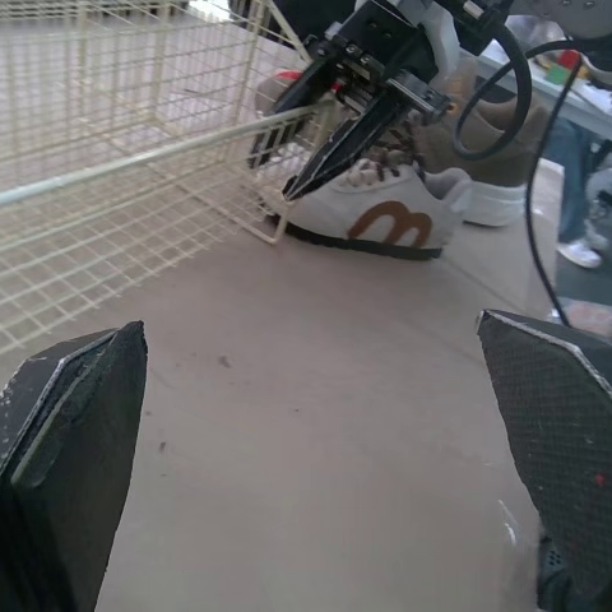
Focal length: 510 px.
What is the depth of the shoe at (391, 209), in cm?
39.7
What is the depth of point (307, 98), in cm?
32.5
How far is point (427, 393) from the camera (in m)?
0.294
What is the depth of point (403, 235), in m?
0.376
